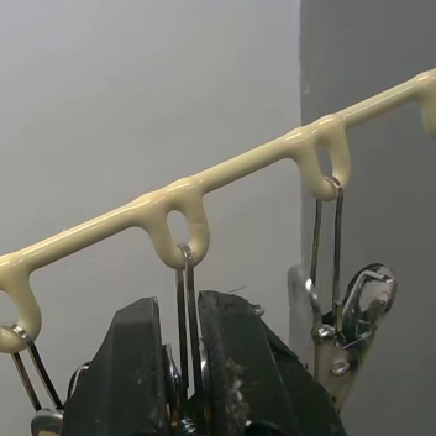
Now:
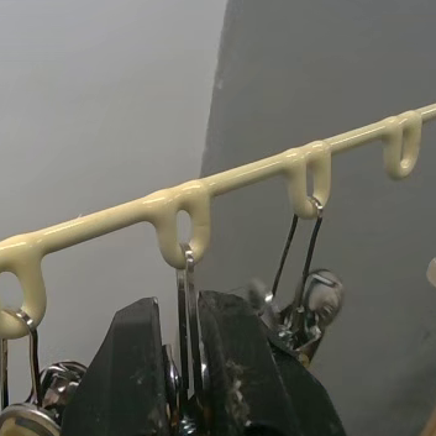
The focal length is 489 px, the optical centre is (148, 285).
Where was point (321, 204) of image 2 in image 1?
moved
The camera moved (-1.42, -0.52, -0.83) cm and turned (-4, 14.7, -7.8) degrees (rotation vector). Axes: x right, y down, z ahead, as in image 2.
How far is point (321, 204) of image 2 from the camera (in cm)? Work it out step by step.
Same point in image 1: it moved, so can't triangulate
Depth by eye ≈ 15.6 cm
